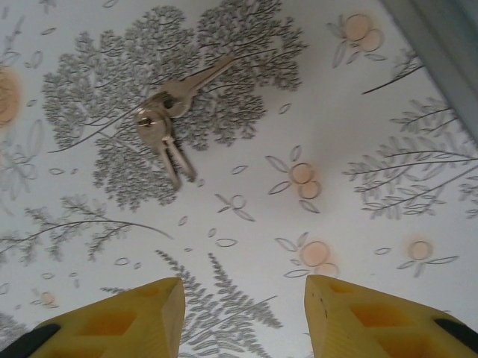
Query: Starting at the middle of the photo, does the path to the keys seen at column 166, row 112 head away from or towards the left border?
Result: Towards.
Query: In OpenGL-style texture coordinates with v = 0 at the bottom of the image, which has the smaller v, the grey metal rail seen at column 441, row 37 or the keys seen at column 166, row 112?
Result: The keys.
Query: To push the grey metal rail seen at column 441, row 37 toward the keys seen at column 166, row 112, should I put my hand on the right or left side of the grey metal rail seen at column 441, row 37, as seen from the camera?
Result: Right.
